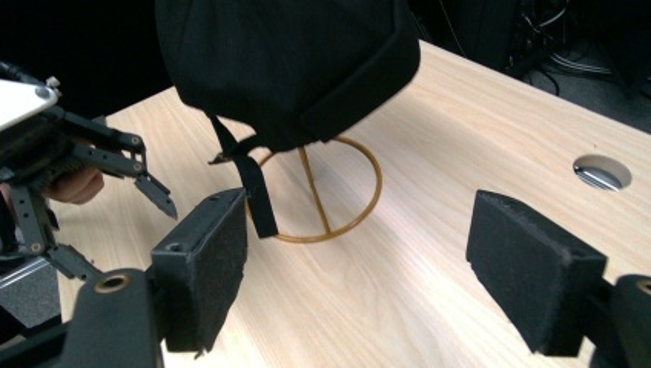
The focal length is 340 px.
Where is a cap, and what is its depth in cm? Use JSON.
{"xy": [283, 63], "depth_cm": 18.9}
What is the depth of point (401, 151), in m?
0.40
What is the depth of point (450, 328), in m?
0.27
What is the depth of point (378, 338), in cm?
26.9
